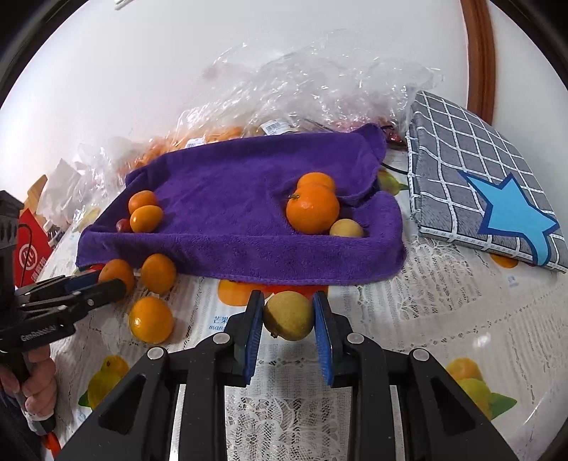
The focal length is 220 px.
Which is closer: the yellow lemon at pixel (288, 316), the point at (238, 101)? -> the yellow lemon at pixel (288, 316)
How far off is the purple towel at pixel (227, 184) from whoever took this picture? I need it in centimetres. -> roughly 26.2 centimetres
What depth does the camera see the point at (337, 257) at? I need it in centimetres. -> roughly 13.2 centimetres
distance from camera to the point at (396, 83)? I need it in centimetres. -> roughly 21.3 centimetres
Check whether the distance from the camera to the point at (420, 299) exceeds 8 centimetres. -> yes
